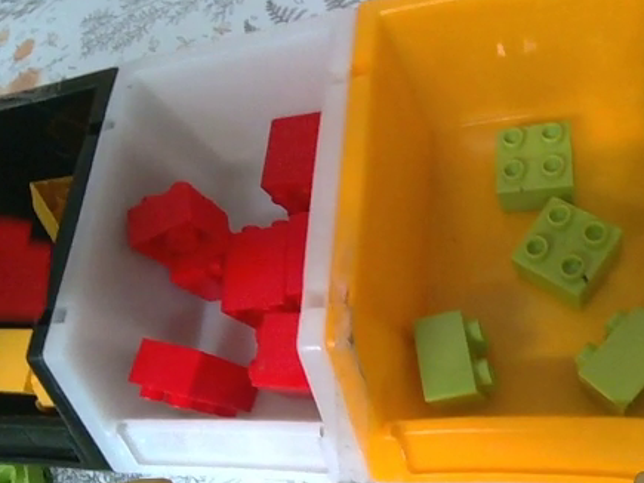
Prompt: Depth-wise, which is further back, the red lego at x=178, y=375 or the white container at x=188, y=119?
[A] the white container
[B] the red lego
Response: [A]

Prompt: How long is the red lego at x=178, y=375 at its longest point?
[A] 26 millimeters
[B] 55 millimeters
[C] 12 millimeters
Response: [B]

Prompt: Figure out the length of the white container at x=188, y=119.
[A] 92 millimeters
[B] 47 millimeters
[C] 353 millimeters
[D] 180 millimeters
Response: [D]

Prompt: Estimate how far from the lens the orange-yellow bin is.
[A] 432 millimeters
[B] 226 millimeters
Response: [B]

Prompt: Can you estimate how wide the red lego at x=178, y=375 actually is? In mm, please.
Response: 24 millimeters

